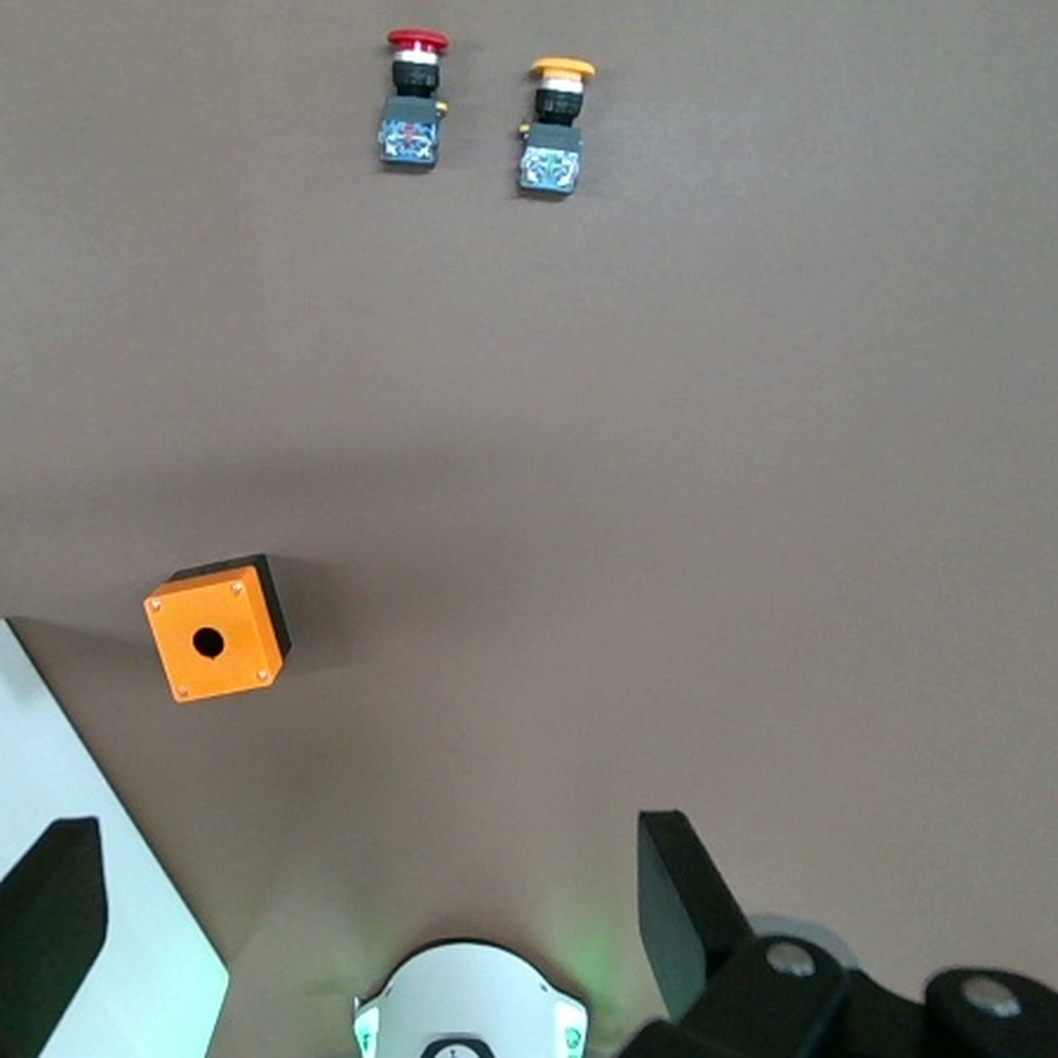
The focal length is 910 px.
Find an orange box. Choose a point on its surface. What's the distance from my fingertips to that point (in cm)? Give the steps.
Where the fingertips would meet: pixel (371, 831), depth ≈ 16.4 cm
Orange box: pixel (215, 619), depth ≈ 61.1 cm
Ahead = object depth − fingertip depth = 61.1 − 16.4 = 44.7 cm
Right of the fingertips ≈ -13.4 cm
Down from the fingertips ≈ 2.1 cm
Total distance = √(ahead² + right² + down²) = √(44.7² + (-13.4)² + 2.1²) = 46.7 cm
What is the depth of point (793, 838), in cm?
68.7
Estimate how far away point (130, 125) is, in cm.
60.1
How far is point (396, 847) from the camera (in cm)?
71.3
